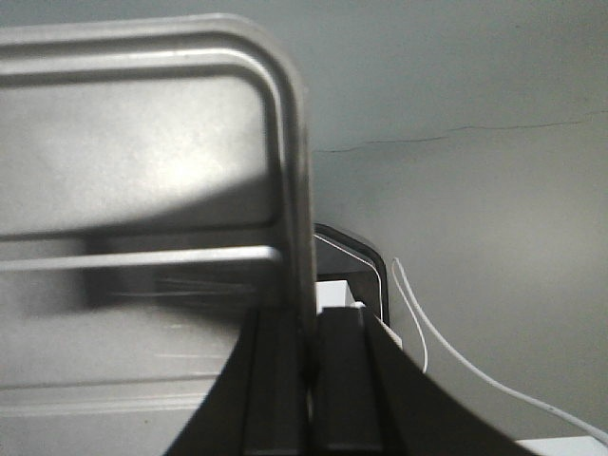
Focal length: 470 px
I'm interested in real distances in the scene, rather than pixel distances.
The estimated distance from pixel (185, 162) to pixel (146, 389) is 7.8 cm.
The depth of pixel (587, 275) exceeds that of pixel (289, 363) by 95.4 cm.
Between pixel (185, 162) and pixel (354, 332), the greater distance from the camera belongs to pixel (185, 162).
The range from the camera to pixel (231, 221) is 13.4 cm.
